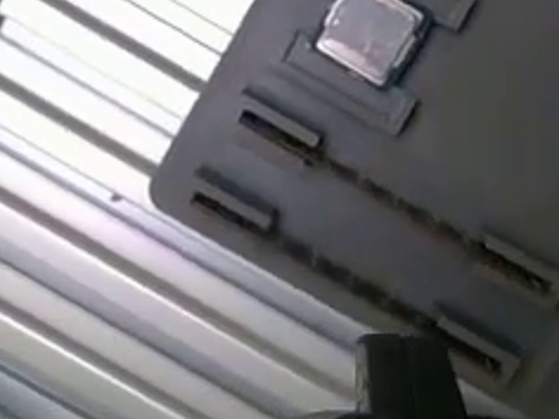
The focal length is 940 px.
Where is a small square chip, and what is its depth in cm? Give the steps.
Location: (373, 29)
Edge pixels: (333, 7), (408, 56)
Apparent span = sqrt((408 - 333)^2 + (56 - 7)^2) = 90 px
True span ≈ 3.5 cm
Depth = focal length * true span / apparent span = 940 * 3.5 / 90 = 36.6 cm
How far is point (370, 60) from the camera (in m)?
0.36
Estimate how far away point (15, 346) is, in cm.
38.4
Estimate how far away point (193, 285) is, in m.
0.38
